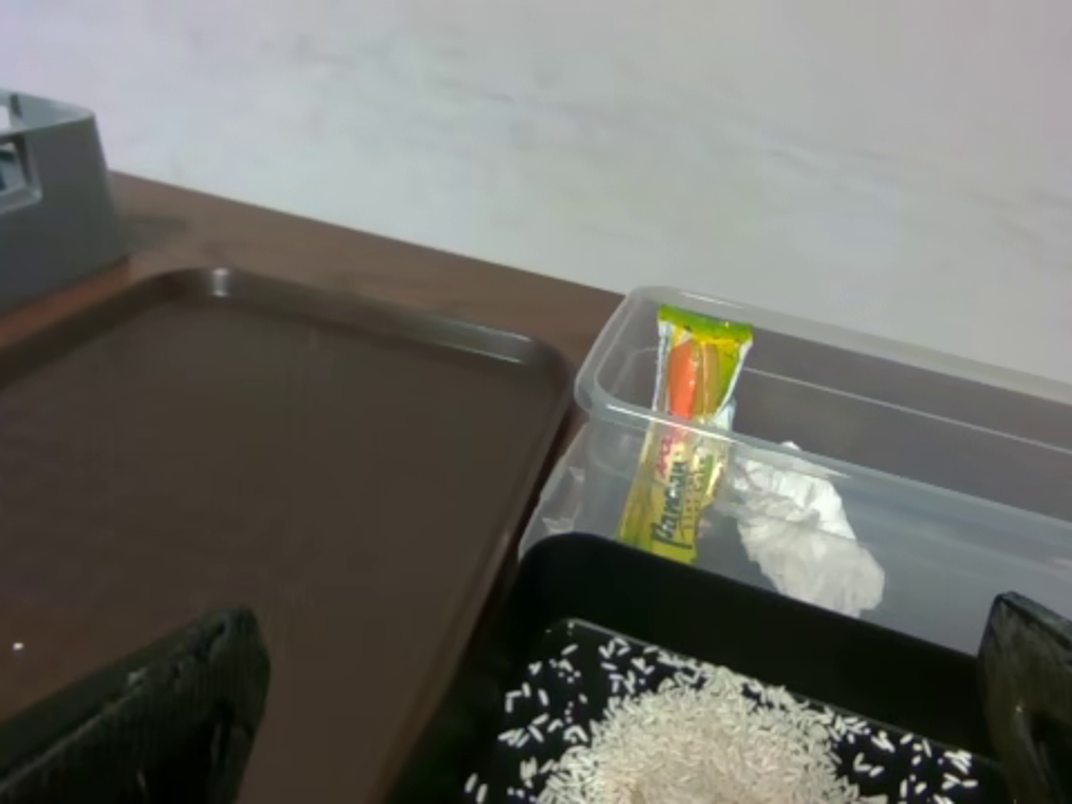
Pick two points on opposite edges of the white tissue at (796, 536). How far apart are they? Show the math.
Actual span ≈ 4.5 cm
Edges: (755, 561), (842, 510)
Apparent span = √((842 − 755)² + (561 − 510)²) = 101 px
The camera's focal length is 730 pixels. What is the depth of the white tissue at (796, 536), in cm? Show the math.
Distance = focal length × actual span ÷ apparent span = 730 × 4.5 ÷ 101 = 32.5 cm
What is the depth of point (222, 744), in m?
0.086
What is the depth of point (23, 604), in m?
0.273
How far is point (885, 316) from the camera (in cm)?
57.3
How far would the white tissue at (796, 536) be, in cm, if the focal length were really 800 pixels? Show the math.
Distance = focal length × actual span ÷ apparent span = 800 × 4.5 ÷ 101 = 35.6 cm
